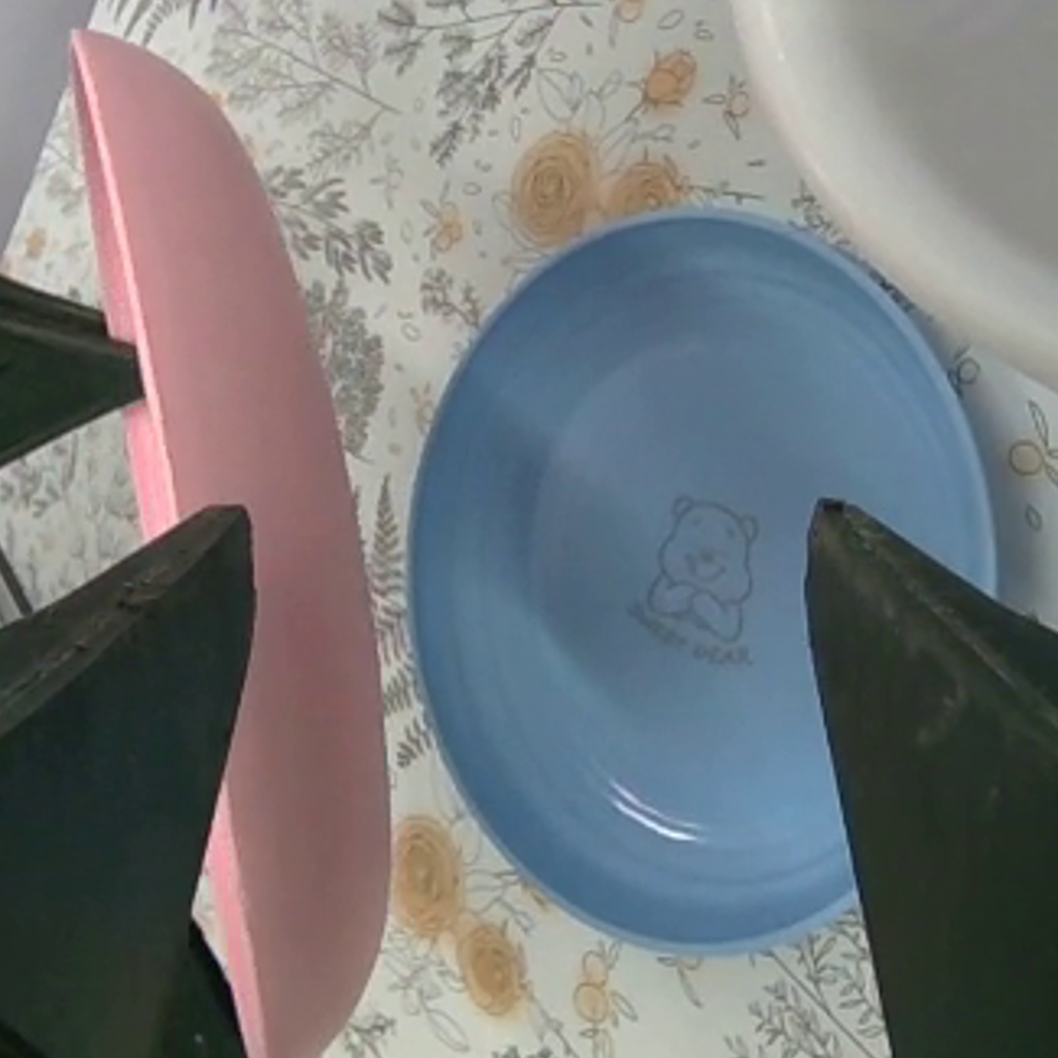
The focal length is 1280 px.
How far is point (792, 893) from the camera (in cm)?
32.6
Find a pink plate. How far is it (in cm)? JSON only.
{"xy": [174, 281], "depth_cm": 22.6}
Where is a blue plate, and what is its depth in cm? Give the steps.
Location: (695, 379)
Edge pixels: (541, 887), (827, 248)
Span in the image = sqrt((827 - 541)^2 + (887 - 248)^2) = 700 px
Actual span: about 20.0 cm
Depth = focal length * actual span / span in the image = 1280 * 20.0 / 700 = 36.6 cm
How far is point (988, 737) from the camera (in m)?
0.090
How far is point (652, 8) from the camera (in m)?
0.411
